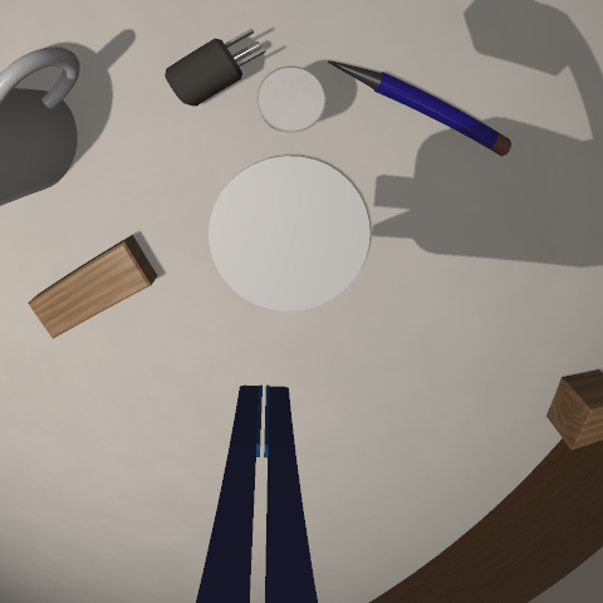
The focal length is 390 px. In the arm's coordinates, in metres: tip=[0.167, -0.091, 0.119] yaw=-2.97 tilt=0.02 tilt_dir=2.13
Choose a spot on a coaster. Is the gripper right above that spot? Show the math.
Coaster: pixel (289, 233)
Going straight down, the gripper lands at: (266, 253)
Error right in the image ~ 0.014 m
Error up in the image ~ 0.014 m
Image right, in the arm's axes = (cos(yaw), sin(yaw)) = (cos(-2.97), sin(-2.97)) = (-0.985, -0.171)
Image up, in the arm's axes = (-sin(yaw), cos(yaw)) = (0.171, -0.985)
Move = error right * image right + error up * image up = 0.014 * (-0.985, -0.171) + 0.014 * (0.171, -0.985) = (-0.011, -0.016) m
Target = tip + move = (0.167, -0.091) + (-0.011, -0.016) = (0.156, -0.107) m
Distance to move = sqrt((-0.011)**2 + (-0.016)**2) = 0.019 m
Lined up (within 0.02 m)? 0.019 < 0.02, so yes
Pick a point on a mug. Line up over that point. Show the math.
Mug: pixel (6, 141)
Going straight down, the gripper lands at: (266, 253)
Error right in the image ~ -0.121 m
Error up in the image ~ 0.078 m
Image right, in the arm's axes = (cos(yaw), sin(yaw)) = (cos(-2.97), sin(-2.97)) = (-0.985, -0.171)
Image up, in the arm's axes = (-sin(yaw), cos(yaw)) = (0.171, -0.985)
Move = error right * image right + error up * image up = -0.121 * (-0.985, -0.171) + 0.078 * (0.171, -0.985) = (0.133, -0.056) m
Target = tip + move = (0.167, -0.091) + (0.133, -0.056) = (0.300, -0.147) m
Distance to move = sqrt(0.133**2 + (-0.056)**2) = 0.144 m
Lined up to begin with (within 0.02 m)? 0.144 >= 0.02, so no
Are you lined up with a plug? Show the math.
Plug: pixel (210, 69)
Going straight down, the gripper lands at: (266, 253)
Error right in the image ~ -0.030 m
Error up in the image ~ 0.106 m
Image right, in the arm's axes = (cos(yaw), sin(yaw)) = (cos(-2.97), sin(-2.97)) = (-0.985, -0.171)
Image up, in the arm's axes = (-sin(yaw), cos(yaw)) = (0.171, -0.985)
Move = error right * image right + error up * image up = -0.030 * (-0.985, -0.171) + 0.106 * (0.171, -0.985) = (0.048, -0.099) m
Target = tip + move = (0.167, -0.091) + (0.048, -0.099) = (0.215, -0.190) m
Distance to move = sqrt(0.048**2 + (-0.099)**2) = 0.110 m
Lined up (within 0.02 m)? 0.110 >= 0.02, so no
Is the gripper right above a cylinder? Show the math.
Cylinder: pixel (292, 99)
Going straight down, the gripper lands at: (266, 253)
Error right in the image ~ 0.008 m
Error up in the image ~ 0.090 m
Image right, in the arm's axes = (cos(yaw), sin(yaw)) = (cos(-2.97), sin(-2.97)) = (-0.985, -0.171)
Image up, in the arm's axes = (-sin(yaw), cos(yaw)) = (0.171, -0.985)
Move = error right * image right + error up * image up = 0.008 * (-0.985, -0.171) + 0.090 * (0.171, -0.985) = (0.008, -0.090) m
Target = tip + move = (0.167, -0.091) + (0.008, -0.090) = (0.175, -0.181) m
Distance to move = sqrt(0.008**2 + (-0.090)**2) = 0.090 m
Lined up (within 0.02 m)? 0.090 >= 0.02, so no
